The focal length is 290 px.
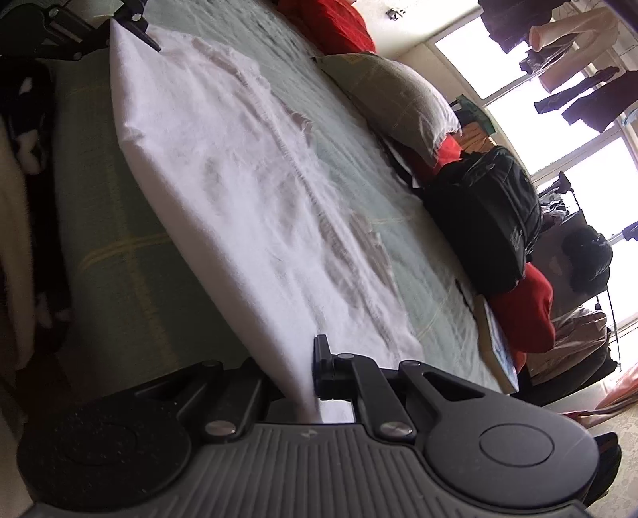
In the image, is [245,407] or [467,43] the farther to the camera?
[467,43]

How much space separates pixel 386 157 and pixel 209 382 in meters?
0.652

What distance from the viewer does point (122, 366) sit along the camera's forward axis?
114 mm

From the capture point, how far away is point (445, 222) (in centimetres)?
65.6

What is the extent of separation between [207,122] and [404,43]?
9.707 ft

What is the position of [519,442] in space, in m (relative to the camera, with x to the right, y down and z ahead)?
(0.046, 0.037, 0.044)

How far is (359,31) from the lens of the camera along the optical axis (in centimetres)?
99.0

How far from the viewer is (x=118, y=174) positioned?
146 millimetres

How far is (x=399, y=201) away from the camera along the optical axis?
519 mm

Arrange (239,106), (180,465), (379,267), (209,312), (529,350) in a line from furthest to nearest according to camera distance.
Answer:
(529,350)
(379,267)
(239,106)
(209,312)
(180,465)

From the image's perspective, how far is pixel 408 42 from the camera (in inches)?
81.74

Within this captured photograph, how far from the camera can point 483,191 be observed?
57.2 centimetres

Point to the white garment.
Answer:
(247, 207)

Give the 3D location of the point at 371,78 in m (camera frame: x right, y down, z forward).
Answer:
(0.169, -0.530, 0.676)

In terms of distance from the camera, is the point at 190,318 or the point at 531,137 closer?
the point at 190,318

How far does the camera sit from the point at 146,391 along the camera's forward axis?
0.067 m

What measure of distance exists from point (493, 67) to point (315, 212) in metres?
2.975

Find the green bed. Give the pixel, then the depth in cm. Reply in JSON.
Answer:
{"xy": [119, 255], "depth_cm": 13.2}

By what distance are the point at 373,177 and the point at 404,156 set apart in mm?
342
